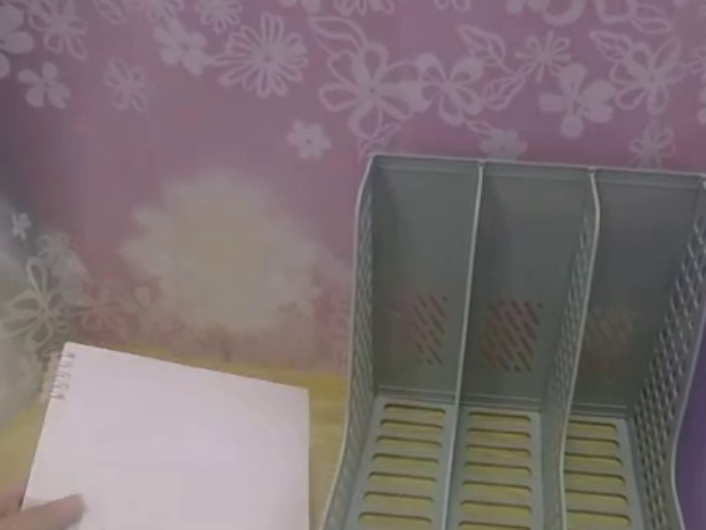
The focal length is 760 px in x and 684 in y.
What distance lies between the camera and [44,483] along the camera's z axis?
480 millimetres

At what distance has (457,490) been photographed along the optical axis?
607mm

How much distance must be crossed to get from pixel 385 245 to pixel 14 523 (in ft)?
1.120

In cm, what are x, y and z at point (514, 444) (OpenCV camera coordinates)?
(14.4, 17.7, 65.4)

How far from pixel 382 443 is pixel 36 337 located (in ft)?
1.102

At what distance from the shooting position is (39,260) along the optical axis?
72.5 cm

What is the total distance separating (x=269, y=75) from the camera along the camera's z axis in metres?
0.588

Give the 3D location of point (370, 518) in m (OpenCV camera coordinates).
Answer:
(0.013, 0.222, 0.582)

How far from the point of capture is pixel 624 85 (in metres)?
0.545

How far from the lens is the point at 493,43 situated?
54.3 centimetres

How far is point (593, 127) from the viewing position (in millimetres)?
566

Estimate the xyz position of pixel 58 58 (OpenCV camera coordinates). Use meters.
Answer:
(-0.217, -0.167, 0.625)

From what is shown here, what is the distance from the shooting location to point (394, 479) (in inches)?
24.49

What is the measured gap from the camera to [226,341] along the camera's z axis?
77.3 centimetres
